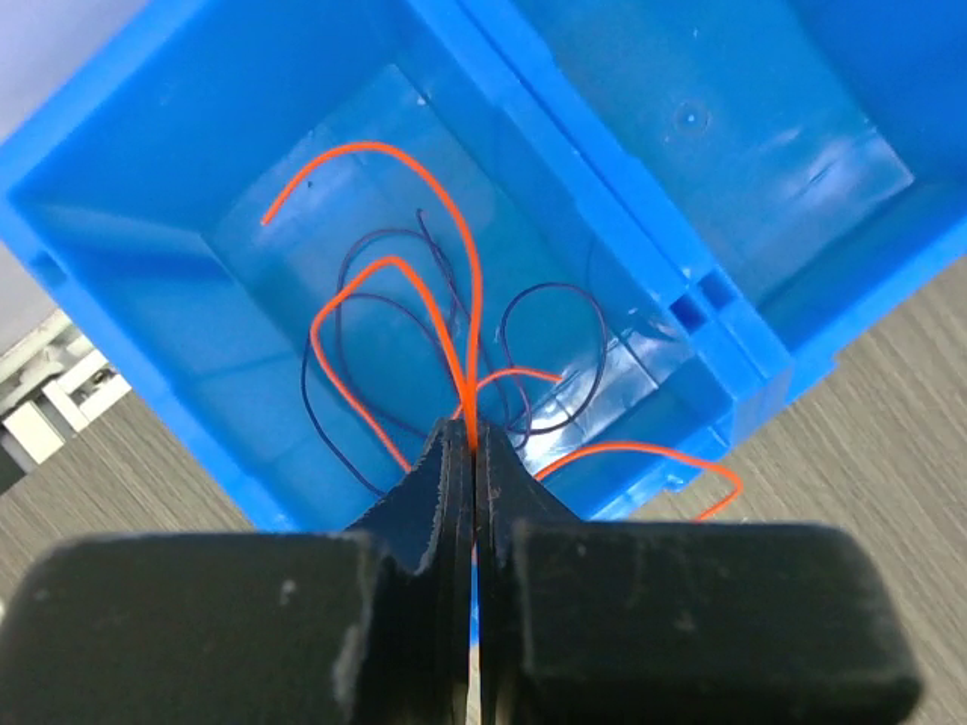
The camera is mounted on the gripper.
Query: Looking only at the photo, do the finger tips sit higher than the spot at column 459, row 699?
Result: yes
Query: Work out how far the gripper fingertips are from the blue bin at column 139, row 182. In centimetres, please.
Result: approx. 16.6 centimetres
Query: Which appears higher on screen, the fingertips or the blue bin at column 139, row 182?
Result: the blue bin at column 139, row 182
